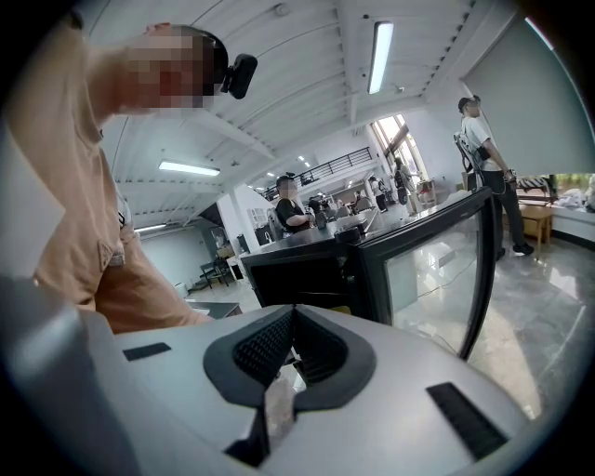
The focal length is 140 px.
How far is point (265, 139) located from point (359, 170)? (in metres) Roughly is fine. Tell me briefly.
3.7 metres
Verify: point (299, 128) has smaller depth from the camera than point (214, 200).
yes
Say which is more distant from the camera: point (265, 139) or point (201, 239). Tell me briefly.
Farther: point (201, 239)
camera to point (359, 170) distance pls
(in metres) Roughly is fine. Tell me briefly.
4.7 metres from the camera.
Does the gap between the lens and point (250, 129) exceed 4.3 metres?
no
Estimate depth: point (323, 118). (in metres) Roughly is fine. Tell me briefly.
Looks like 2.3 metres.
